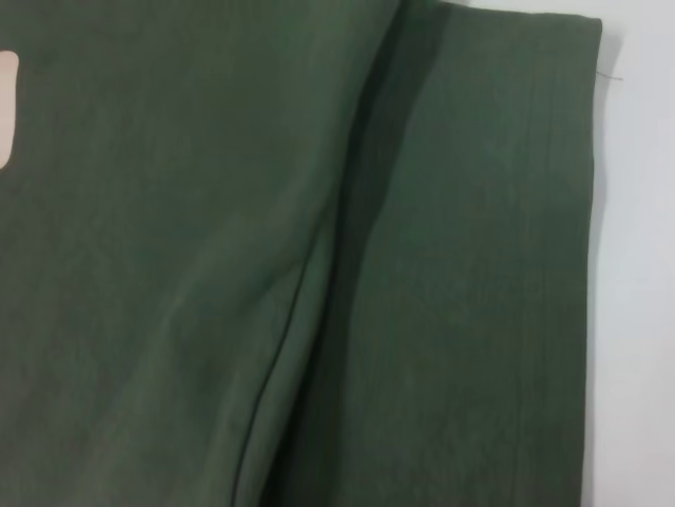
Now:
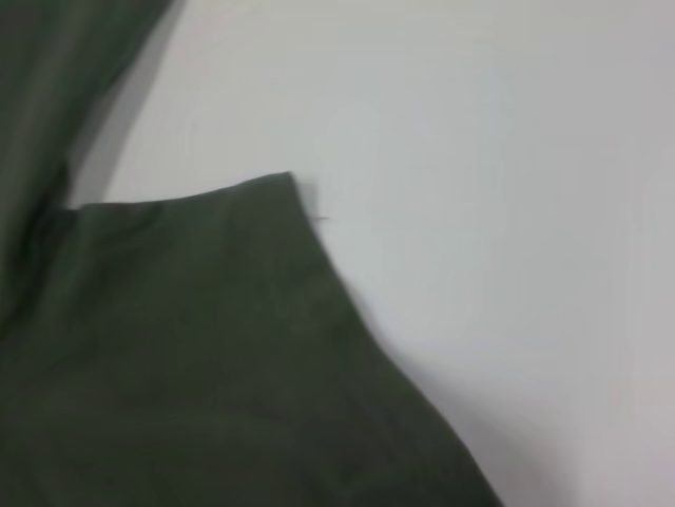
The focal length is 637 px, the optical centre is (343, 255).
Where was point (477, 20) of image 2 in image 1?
out of view
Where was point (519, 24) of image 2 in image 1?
out of view
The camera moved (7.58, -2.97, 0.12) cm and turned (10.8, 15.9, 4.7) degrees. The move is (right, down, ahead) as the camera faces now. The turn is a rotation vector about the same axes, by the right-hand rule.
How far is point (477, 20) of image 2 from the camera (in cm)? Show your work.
In image 1: out of view, so can't triangulate
Depth: about 31.7 cm
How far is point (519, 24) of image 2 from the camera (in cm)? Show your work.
In image 1: out of view, so can't triangulate
Depth: about 31.8 cm
